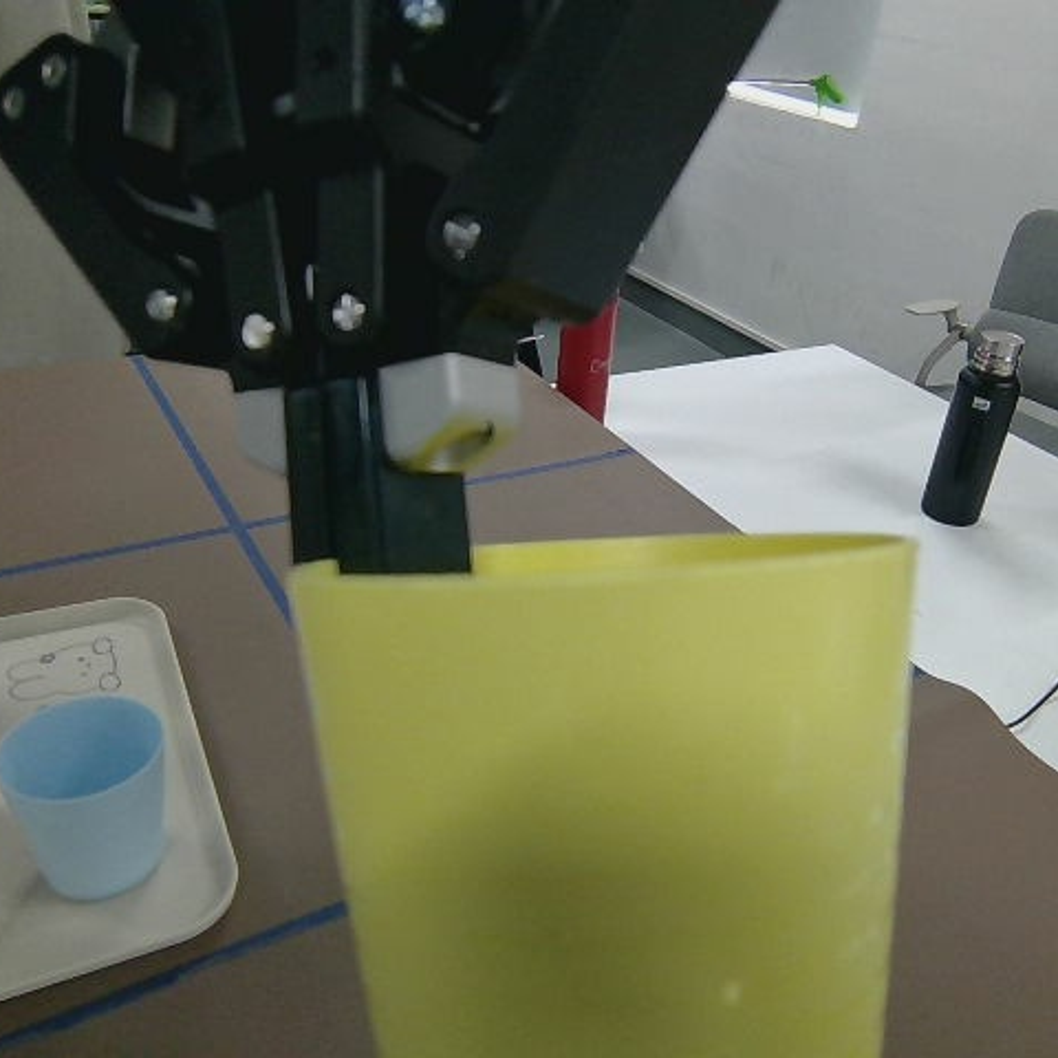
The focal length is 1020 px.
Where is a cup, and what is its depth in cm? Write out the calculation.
Position in the image: (80, 776)
Opposite edges: (80, 699), (80, 898)
Size in pixels = 898 - 699 = 199 px
Physical size: about 10.1 cm
Distance from the camera = focal length * physical size / size in pixels = 1020 * 10.1 / 199 = 51.8 cm
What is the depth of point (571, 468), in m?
1.013
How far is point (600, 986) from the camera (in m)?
0.117
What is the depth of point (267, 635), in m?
0.732
